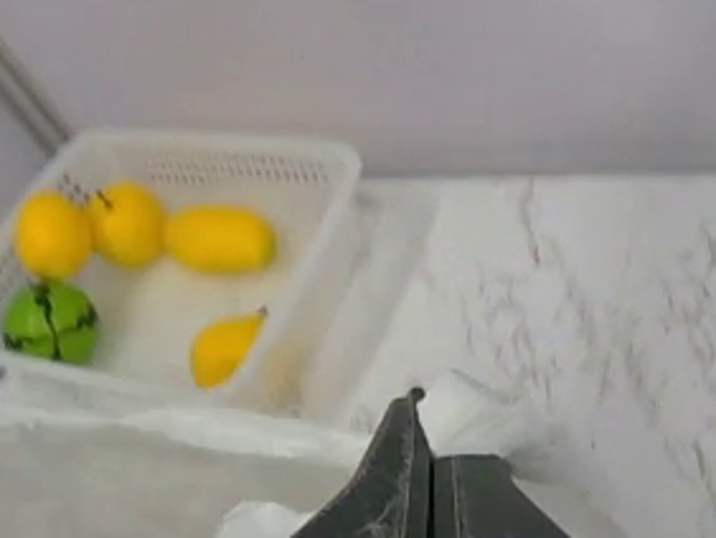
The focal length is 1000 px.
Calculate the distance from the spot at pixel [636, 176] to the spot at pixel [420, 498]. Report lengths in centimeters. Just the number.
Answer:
79.0
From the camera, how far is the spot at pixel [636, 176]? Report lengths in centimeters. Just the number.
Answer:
85.2
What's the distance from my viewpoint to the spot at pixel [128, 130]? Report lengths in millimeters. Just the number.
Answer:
981
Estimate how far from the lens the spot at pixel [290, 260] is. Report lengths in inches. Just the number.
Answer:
36.6
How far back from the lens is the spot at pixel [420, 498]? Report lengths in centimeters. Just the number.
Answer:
10.6
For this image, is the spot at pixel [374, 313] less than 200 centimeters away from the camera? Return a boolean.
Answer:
true
